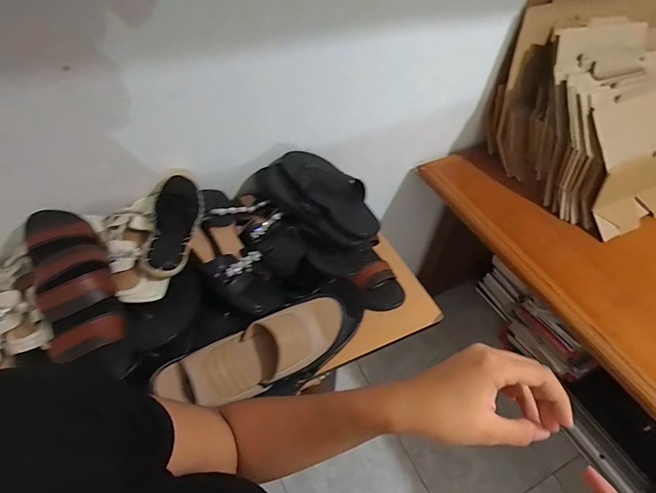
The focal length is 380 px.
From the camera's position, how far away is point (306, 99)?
85.8cm

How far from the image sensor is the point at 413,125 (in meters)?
1.051

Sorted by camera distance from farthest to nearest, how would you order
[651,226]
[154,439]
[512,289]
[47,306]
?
1. [512,289]
2. [651,226]
3. [154,439]
4. [47,306]

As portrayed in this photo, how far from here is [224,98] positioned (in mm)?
707

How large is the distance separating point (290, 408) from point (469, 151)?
3.355ft

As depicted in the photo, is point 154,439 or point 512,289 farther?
point 512,289

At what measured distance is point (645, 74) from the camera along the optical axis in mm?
861

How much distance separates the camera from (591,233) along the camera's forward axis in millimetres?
899

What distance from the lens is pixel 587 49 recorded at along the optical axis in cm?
85.2

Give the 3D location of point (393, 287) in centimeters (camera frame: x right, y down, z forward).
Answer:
(13.5, 8.5, 78.0)

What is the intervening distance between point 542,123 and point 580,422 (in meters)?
1.033

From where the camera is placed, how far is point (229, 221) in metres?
0.757

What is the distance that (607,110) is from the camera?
0.822 metres

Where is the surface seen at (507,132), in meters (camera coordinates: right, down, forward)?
(0.480, -0.304, 1.014)

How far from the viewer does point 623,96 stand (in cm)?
83.3

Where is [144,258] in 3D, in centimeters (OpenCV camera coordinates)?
(-30.9, 2.0, 63.7)

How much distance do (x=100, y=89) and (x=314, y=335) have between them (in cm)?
50.5

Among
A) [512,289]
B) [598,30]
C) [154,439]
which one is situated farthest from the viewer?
[512,289]

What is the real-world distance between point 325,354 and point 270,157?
1.550 ft

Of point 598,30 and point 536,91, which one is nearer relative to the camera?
point 598,30

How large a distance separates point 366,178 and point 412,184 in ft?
0.502

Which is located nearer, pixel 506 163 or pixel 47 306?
pixel 47 306

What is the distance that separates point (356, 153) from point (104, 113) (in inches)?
23.98
